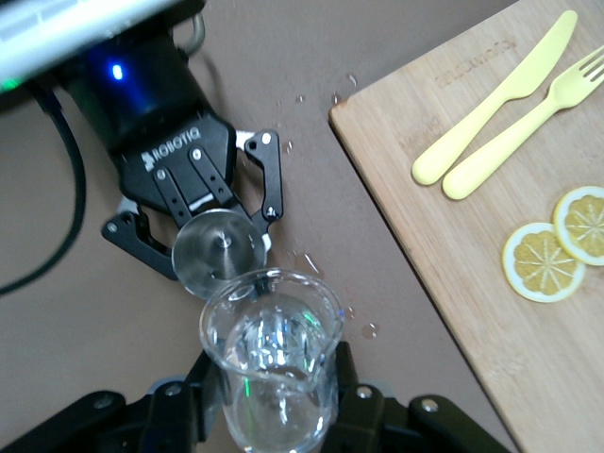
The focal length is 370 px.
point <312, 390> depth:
13.4 centimeters
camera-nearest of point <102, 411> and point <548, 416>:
Point <102, 411>
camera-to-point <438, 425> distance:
9.8 centimeters
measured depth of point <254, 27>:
31.3 centimeters
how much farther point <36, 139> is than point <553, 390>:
5.9 centimeters
